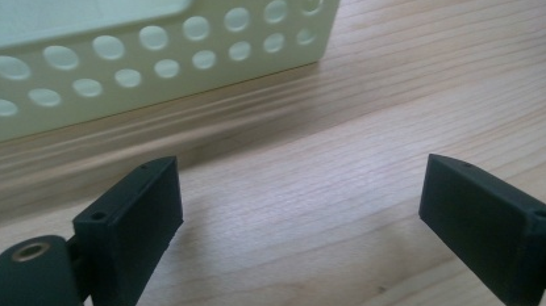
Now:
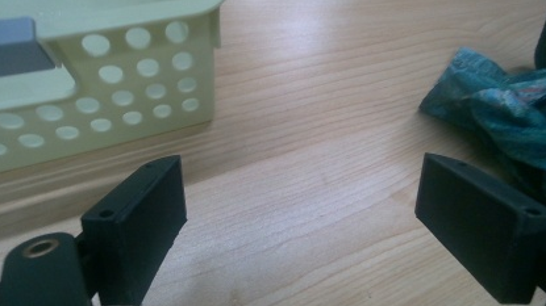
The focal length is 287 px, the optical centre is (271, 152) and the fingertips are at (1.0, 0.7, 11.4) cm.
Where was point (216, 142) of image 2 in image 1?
[330, 86]
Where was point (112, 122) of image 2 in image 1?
[215, 58]
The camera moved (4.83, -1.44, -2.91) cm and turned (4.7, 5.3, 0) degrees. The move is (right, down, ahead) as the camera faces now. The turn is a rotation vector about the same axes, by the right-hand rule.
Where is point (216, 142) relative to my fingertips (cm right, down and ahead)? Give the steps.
Same point in image 1: (330, 86)
Lens distortion: small
Corrected for the turn = (330, 86) rotated by (-4.7, -5.3, 0) degrees = (302, 111)
Shift in x = 302 − 216 = 86 px
Pixels from centre = 302 − 271 = 31 px
Depth = (focal length × move right − pixels from centre × move ahead) / shift = (287 × 4.83 − 31 × (-2.91)) / 86 = (1386.21 − (-90.21)) / 86 = 1476.42 / 86 = 17.2 cm
Right of the camera = (x − centre x) × depth / focal length = (216 − 271) × 17.2 / 287 = -3.3 cm
Down from the camera = (y − centre y) × depth / focal length = (142 − 152) × 17.2 / 287 = -0.6 cm
Offset = (right, down, depth) − fingertips = (-3.3, -0.6, 17.2) − (1.0, 0.7, 11.4) = (-4.3, -1.3, 5.8) cm
Would the fingertips close on that exact spot? no
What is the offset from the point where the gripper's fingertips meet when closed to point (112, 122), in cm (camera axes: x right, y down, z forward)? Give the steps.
Same point in image 1: (215, 58)
Lens distortion: small
Corrected for the turn = (215, 58) rotated by (-4.7, -5.3, 0) degrees = (188, 82)
Shift in x = 188 − 112 = 76 px
Pixels from centre = 188 − 271 = -83 px
Depth = (focal length × move right − pixels from centre × move ahead) / shift = (287 × 4.83 − (-83) × (-2.91)) / 76 = (1386.21 − 241.53) / 76 = 1144.68 / 76 = 15.1 cm
Right of the camera = (x − centre x) × depth / focal length = (112 − 271) × 15.1 / 287 = -8.4 cm
Down from the camera = (y − centre y) × depth / focal length = (122 − 152) × 15.1 / 287 = -1.6 cm
Offset = (right, down, depth) − fingertips = (-8.4, -1.6, 15.1) − (1.0, 0.7, 11.4) = (-9.4, -2.3, 3.7) cm
Would the fingertips close on that exact spot? no
